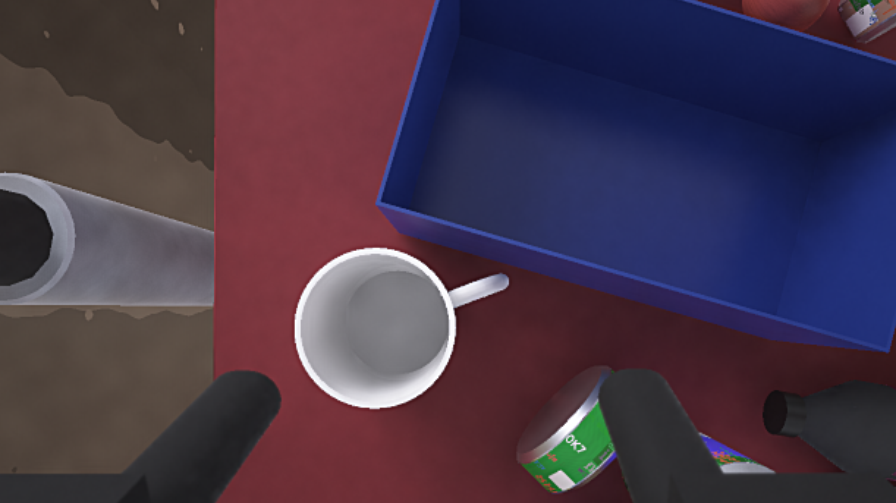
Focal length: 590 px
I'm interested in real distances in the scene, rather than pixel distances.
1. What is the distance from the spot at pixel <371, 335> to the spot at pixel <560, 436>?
15.6 cm
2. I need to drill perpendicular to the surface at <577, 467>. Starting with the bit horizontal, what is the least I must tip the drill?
67 deg
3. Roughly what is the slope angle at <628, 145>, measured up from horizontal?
0 deg
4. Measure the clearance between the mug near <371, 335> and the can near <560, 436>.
7.4 cm
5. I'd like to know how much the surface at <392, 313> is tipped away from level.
0 deg
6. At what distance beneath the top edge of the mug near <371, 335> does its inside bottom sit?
10.8 cm
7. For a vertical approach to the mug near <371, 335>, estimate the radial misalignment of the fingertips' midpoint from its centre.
4.2 cm
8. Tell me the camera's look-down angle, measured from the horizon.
85 deg
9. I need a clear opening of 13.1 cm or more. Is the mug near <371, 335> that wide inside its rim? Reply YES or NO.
NO
